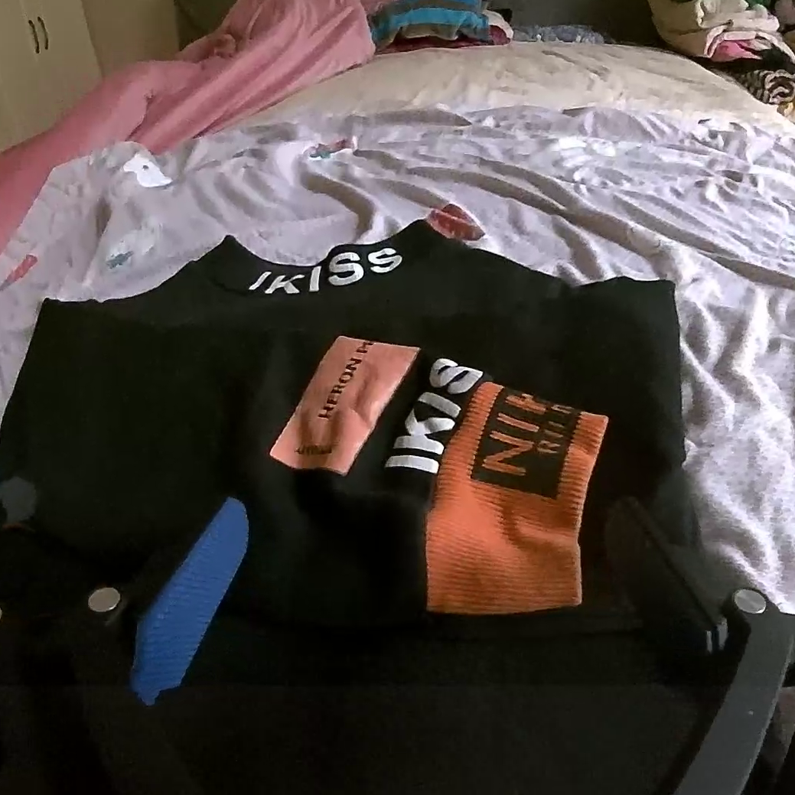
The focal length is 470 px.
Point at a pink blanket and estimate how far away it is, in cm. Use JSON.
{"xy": [72, 131], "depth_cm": 52.2}
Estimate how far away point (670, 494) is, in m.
0.15
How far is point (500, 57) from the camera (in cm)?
101.2
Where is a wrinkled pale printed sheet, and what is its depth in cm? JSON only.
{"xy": [774, 346], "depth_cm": 20.7}
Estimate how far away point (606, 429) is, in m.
0.17
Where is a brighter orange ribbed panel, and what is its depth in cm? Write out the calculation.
Location: (507, 506)
Opposite edges: (433, 493), (582, 515)
Apparent size = √((582 − 433)² + (515 − 493)²) = 151 px
True size ≈ 5.1 cm
Depth = focal length × true size / apparent size = 470 × 5.1 / 151 = 15.9 cm
